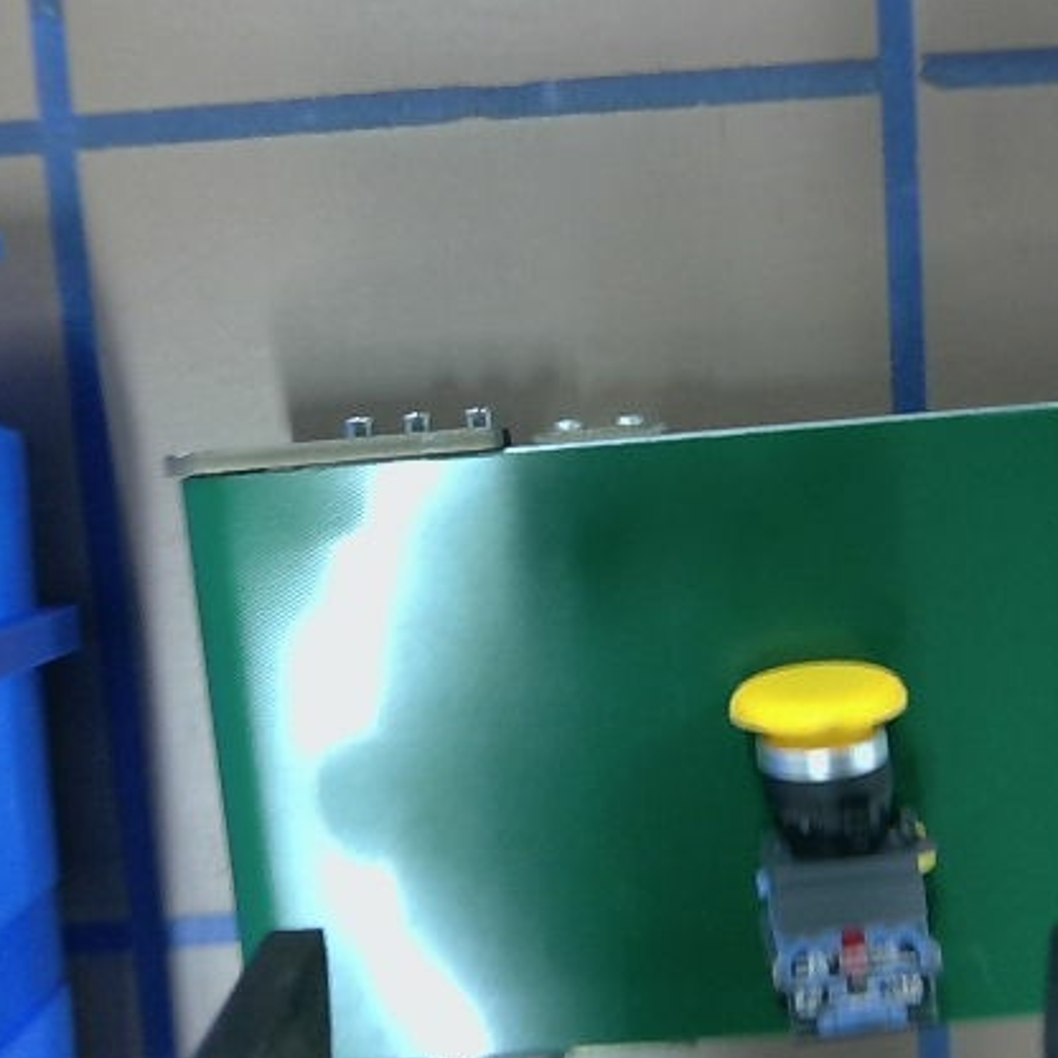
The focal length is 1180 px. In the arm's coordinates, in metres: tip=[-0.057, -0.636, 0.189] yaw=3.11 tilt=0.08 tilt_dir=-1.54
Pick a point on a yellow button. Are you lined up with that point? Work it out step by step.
Yellow button: at (817, 703)
Spot straight below the gripper: (666, 750)
Offset right in the image ≈ 0.035 m
Offset up in the image ≈ 0.012 m
Image right, in the arm's axes = (cos(yaw), sin(yaw)) = (cos(3.11), sin(3.11)) = (-1.000, 0.032)
Image up, in the arm's axes = (-sin(yaw), cos(yaw)) = (-0.032, -1.000)
Move = offset right · image right + offset up · image up = 0.035 · (-1.000, 0.032) + 0.012 · (-0.032, -1.000) = (-0.035, -0.011) m
New position = tip + move = (-0.057, -0.636) + (-0.035, -0.011) = (-0.092, -0.647) m
Distance to move = √((-0.035)² + (-0.011)²) = 0.037 m
Lined up (within 0.02 m)? 0.037 ≥ 0.02, so no
